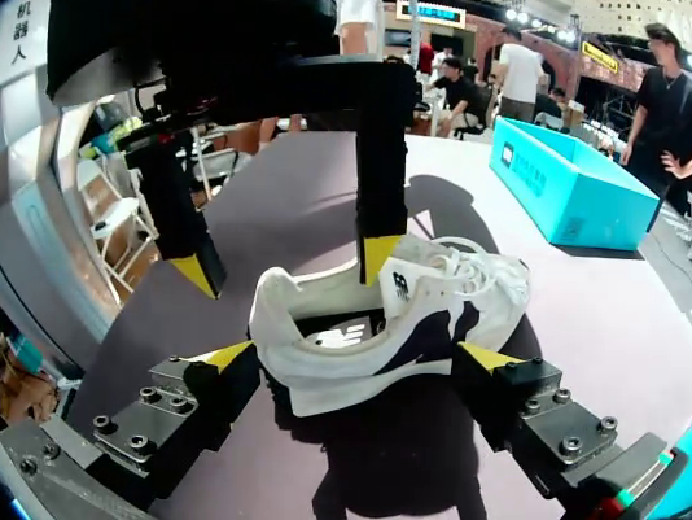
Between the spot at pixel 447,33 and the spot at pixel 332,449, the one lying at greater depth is the spot at pixel 447,33.
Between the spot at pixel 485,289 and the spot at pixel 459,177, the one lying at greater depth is the spot at pixel 459,177.
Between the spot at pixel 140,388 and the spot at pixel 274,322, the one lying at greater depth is the spot at pixel 140,388.
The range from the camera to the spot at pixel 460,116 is 2.482 m.
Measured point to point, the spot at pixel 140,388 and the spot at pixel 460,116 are 3.190 m apart.
